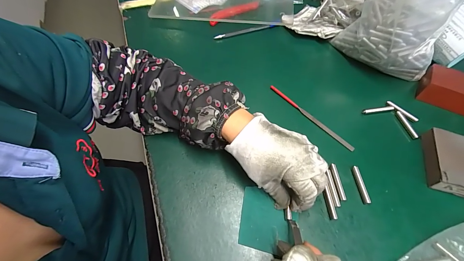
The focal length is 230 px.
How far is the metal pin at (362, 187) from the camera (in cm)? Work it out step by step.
Edges: (353, 165), (367, 204)
True size ≈ 5.2 cm
Size in pixels = √((367 − 353)² + (204 − 165)²) = 41 px
Distance = focal length × true size ÷ size in pixels = 230 × 5.2 ÷ 41 = 29.2 cm
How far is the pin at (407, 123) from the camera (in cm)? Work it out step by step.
Edges: (396, 110), (416, 139)
True size ≈ 5.0 cm
Size in pixels = √((416 − 396)² + (139 − 110)²) = 35 px
Distance = focal length × true size ÷ size in pixels = 230 × 5.0 ÷ 35 = 32.9 cm
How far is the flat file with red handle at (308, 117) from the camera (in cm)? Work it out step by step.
Edges: (270, 86), (353, 150)
True size ≈ 16.1 cm
Size in pixels = √((353 − 270)² + (150 − 86)²) = 105 px
Distance = focal length × true size ÷ size in pixels = 230 × 16.1 ÷ 105 = 35.3 cm
